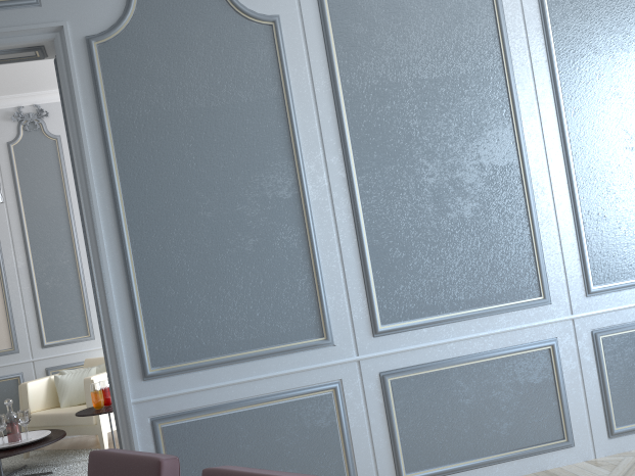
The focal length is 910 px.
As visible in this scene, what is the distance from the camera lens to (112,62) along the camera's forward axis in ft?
12.4

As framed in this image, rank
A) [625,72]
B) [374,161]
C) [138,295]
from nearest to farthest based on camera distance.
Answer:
[138,295] < [374,161] < [625,72]

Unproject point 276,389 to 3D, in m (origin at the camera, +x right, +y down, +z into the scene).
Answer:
(-0.17, 0.65, 3.85)

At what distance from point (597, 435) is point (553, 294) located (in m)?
0.68

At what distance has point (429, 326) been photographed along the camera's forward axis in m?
4.01

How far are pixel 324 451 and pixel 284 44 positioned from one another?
5.80 feet

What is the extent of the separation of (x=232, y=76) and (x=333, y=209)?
717 millimetres

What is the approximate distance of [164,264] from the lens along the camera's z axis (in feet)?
12.4

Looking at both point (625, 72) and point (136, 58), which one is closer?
point (136, 58)

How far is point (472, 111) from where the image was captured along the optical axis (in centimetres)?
410

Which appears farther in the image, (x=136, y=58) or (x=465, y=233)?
(x=465, y=233)

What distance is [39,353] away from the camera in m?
7.14

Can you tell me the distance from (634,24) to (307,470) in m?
2.55

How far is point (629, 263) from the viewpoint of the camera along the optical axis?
4.23 meters

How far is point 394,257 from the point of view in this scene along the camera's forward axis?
3989 mm

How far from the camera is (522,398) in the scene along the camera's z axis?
4084 millimetres

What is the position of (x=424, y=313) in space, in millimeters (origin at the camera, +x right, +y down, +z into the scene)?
(475, 333, 4005)

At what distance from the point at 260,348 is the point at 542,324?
4.25 ft

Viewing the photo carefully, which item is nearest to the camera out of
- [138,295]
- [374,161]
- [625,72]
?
[138,295]

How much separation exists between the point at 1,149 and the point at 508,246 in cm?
459

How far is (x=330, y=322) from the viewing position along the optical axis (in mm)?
3917

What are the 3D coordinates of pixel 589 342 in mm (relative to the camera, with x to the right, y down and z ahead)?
(1250, 482, 4165)

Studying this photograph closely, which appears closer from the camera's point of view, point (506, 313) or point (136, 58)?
point (136, 58)
